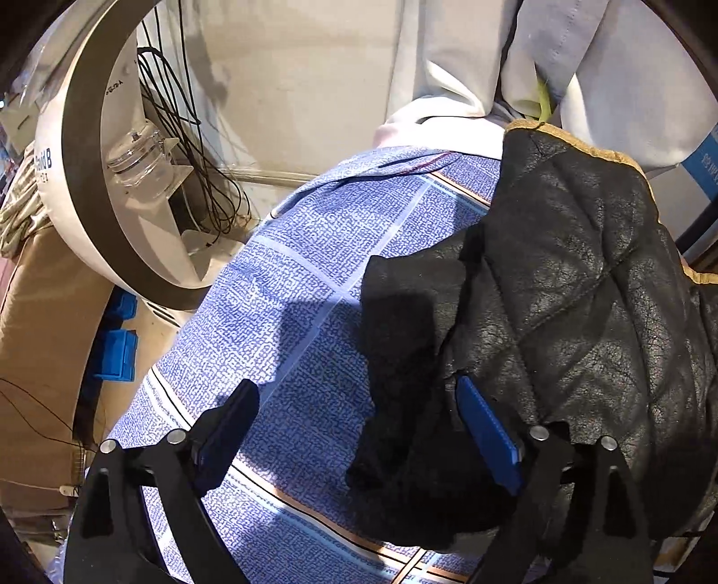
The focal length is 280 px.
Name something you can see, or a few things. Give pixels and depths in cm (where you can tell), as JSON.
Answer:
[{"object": "cardboard box", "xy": [40, 324]}, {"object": "blue patterned cloth", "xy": [292, 287], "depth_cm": 17.7}, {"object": "black quilted leather jacket", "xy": [574, 287]}]

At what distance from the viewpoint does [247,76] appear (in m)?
0.499

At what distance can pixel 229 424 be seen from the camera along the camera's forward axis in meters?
0.083

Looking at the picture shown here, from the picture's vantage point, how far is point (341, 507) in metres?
0.131

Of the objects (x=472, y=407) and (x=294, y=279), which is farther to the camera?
(x=294, y=279)

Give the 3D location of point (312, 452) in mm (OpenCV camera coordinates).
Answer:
(-27, 89, 142)

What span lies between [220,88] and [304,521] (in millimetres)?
915

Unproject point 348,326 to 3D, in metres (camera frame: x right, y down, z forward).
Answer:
(-0.006, 0.016, 0.169)

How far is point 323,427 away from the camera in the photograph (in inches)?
5.81

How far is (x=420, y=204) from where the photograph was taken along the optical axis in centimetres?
21.0

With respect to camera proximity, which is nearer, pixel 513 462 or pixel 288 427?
pixel 513 462

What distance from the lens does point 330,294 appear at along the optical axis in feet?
0.577

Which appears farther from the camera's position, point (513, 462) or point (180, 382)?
point (180, 382)

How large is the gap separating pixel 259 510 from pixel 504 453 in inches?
6.00

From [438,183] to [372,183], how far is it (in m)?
0.059

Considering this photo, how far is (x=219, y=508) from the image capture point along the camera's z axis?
127 millimetres

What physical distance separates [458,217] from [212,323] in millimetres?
202

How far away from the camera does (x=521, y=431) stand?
0.227ft
